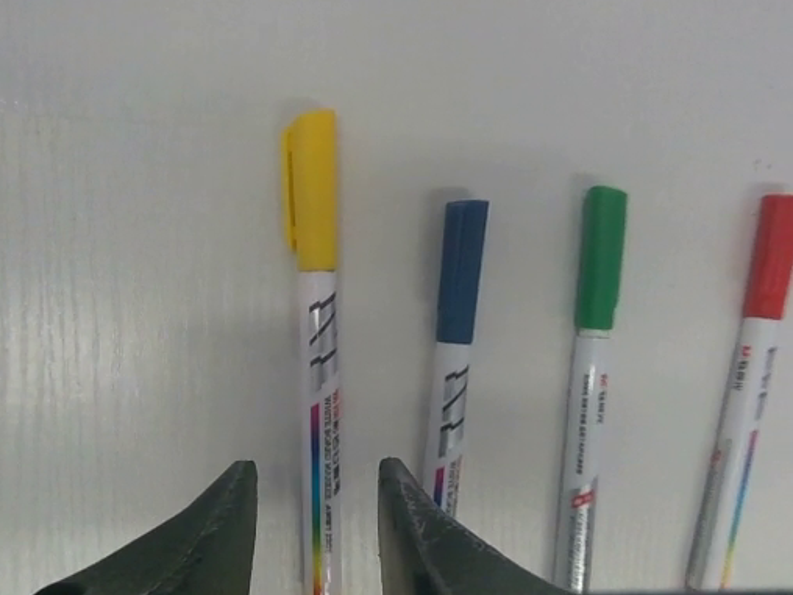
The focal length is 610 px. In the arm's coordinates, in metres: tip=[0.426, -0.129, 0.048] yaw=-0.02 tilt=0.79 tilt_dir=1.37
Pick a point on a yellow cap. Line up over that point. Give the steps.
Yellow cap: pixel (306, 144)
Spot straight below the gripper: (306, 454)
Offset right in the picture ~ -0.002 m
Offset up in the picture ~ 0.082 m
Picture right, in the arm's axes = (cos(yaw), sin(yaw)) = (cos(-0.02), sin(-0.02)) = (1.000, -0.020)
Picture up, in the arm's axes = (-sin(yaw), cos(yaw)) = (0.020, 1.000)
Move = offset right * picture right + offset up * picture up = -0.002 * (1.000, -0.020) + 0.082 * (0.020, 1.000) = (0.000, 0.082) m
Target = tip + move = (0.426, -0.129) + (0.000, 0.082) = (0.426, -0.047) m
Distance to move = sqrt(0.000**2 + 0.082**2) = 0.082 m
Lined up to begin with (within 0.02 m)? 0.082 >= 0.02, so no
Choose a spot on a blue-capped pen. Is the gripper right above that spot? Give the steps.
Blue-capped pen: pixel (465, 214)
Spot straight below the gripper: (306, 454)
Offset right in the picture ~ 0.043 m
Offset up in the picture ~ 0.066 m
Picture right, in the arm's axes = (cos(yaw), sin(yaw)) = (cos(-0.02), sin(-0.02)) = (1.000, -0.020)
Picture up, in the arm's axes = (-sin(yaw), cos(yaw)) = (0.020, 1.000)
Move = offset right * picture right + offset up * picture up = 0.043 * (1.000, -0.020) + 0.066 * (0.020, 1.000) = (0.044, 0.065) m
Target = tip + move = (0.426, -0.129) + (0.044, 0.065) = (0.470, -0.064) m
Distance to move = sqrt(0.044**2 + 0.065**2) = 0.078 m
Lined up (within 0.02 m)? 0.078 >= 0.02, so no
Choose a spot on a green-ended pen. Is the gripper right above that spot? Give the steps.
Green-ended pen: pixel (604, 206)
Spot straight below the gripper: (306, 454)
Offset right in the picture ~ 0.086 m
Offset up in the picture ~ 0.071 m
Picture right, in the arm's axes = (cos(yaw), sin(yaw)) = (cos(-0.02), sin(-0.02)) = (1.000, -0.020)
Picture up, in the arm's axes = (-sin(yaw), cos(yaw)) = (0.020, 1.000)
Move = offset right * picture right + offset up * picture up = 0.086 * (1.000, -0.020) + 0.071 * (0.020, 1.000) = (0.087, 0.069) m
Target = tip + move = (0.426, -0.129) + (0.087, 0.069) = (0.513, -0.060) m
Distance to move = sqrt(0.087**2 + 0.069**2) = 0.111 m
Lined up (within 0.02 m)? 0.111 >= 0.02, so no
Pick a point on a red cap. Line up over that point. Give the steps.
Red cap: pixel (782, 211)
Spot straight below the gripper: (306, 454)
Offset right in the picture ~ 0.150 m
Offset up in the picture ~ 0.073 m
Picture right, in the arm's axes = (cos(yaw), sin(yaw)) = (cos(-0.02), sin(-0.02)) = (1.000, -0.020)
Picture up, in the arm's axes = (-sin(yaw), cos(yaw)) = (0.020, 1.000)
Move = offset right * picture right + offset up * picture up = 0.150 * (1.000, -0.020) + 0.073 * (0.020, 1.000) = (0.151, 0.070) m
Target = tip + move = (0.426, -0.129) + (0.151, 0.070) = (0.577, -0.059) m
Distance to move = sqrt(0.151**2 + 0.070**2) = 0.166 m
Lined up to begin with (within 0.02 m)? 0.166 >= 0.02, so no
